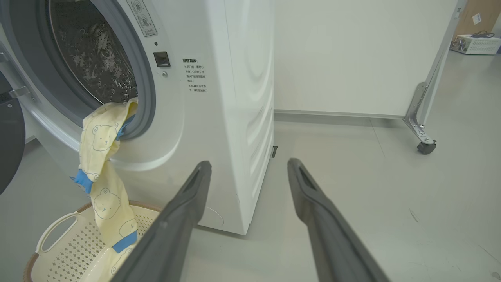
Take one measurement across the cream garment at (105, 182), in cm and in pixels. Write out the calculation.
Actual size ≈ 33.1 cm
Edges: (105, 244), (106, 103)
Size in the image = √((106 - 105)² + (244 - 103)²) = 141 px
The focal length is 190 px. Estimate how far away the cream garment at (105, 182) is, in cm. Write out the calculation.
Distance = focal length × actual size / size in the image = 190 × 33.1 / 141 = 44.6 cm
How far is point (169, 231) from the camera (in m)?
0.064
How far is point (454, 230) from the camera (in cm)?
48.8
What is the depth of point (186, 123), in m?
0.321
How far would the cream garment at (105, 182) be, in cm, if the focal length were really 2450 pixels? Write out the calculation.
Distance = focal length × actual size / size in the image = 2450 × 33.1 / 141 = 575.1 cm
